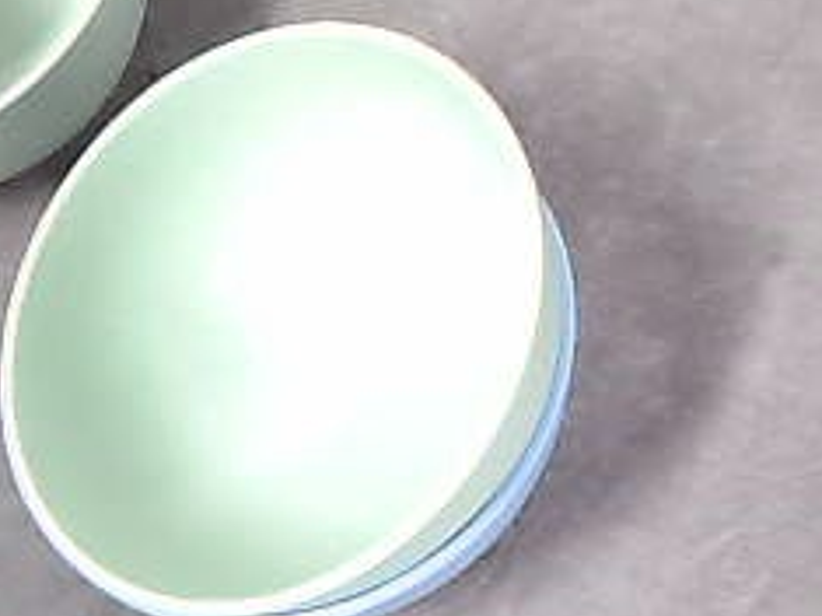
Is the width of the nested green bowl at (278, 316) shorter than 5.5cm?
no
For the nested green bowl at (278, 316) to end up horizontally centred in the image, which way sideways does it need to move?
right
